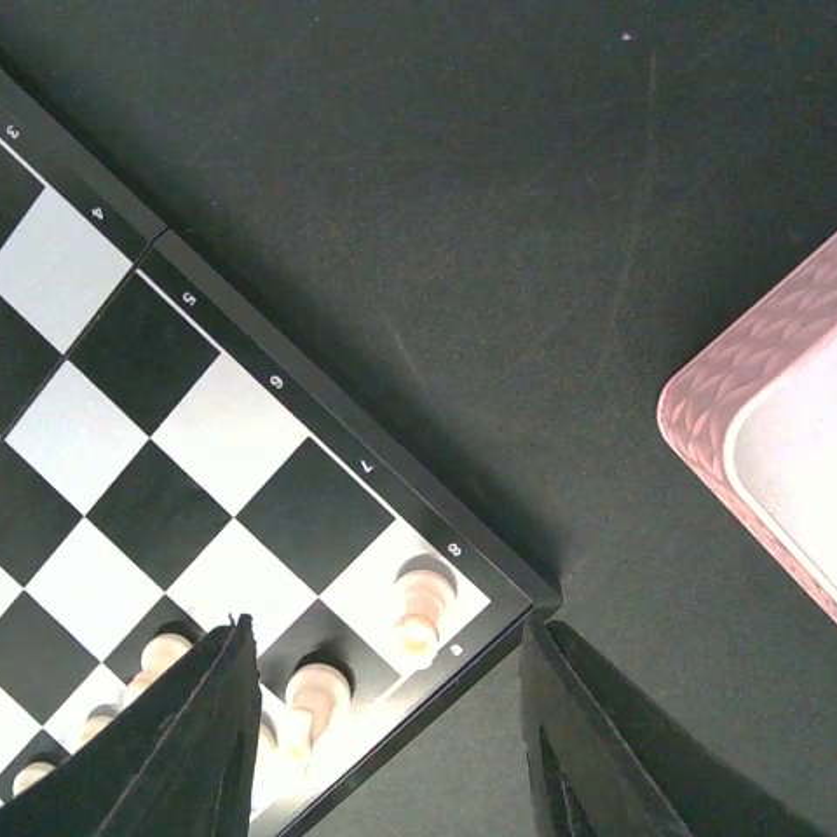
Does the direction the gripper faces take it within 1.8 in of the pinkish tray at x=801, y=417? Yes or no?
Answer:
no
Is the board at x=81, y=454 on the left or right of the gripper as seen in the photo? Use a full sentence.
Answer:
Horizontally, the board at x=81, y=454 is offset from the gripper to the left.
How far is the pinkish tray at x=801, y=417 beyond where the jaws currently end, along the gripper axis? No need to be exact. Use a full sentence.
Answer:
Along the gripper's pointing direction, the pinkish tray at x=801, y=417 lies ahead of the fingertips by 3 in.
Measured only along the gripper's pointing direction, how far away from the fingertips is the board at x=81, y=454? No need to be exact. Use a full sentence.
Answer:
Ignoring sideways offset, the board at x=81, y=454 is ahead of the fingertips along the gripper's axis by 4 in.
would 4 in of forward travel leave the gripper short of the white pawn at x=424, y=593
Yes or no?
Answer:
no
